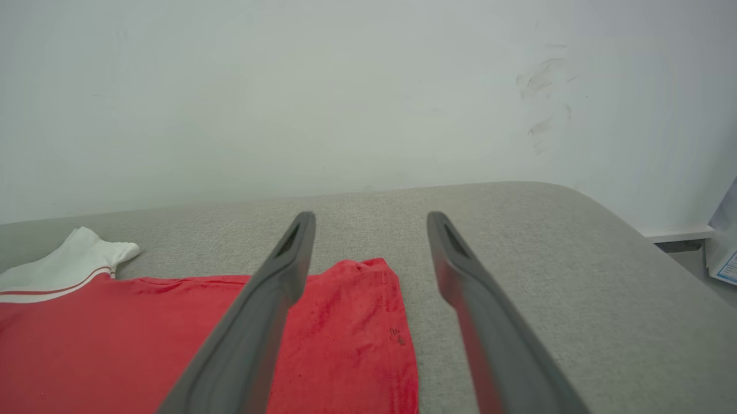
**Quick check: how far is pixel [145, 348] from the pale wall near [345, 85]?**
The Euclidean distance from pixel [145, 348] to the pale wall near [345, 85] measures 46.5 centimeters.

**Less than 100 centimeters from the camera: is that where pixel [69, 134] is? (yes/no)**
yes

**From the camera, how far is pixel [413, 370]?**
The camera is separated from pixel [413, 370] by 18.0 centimeters.

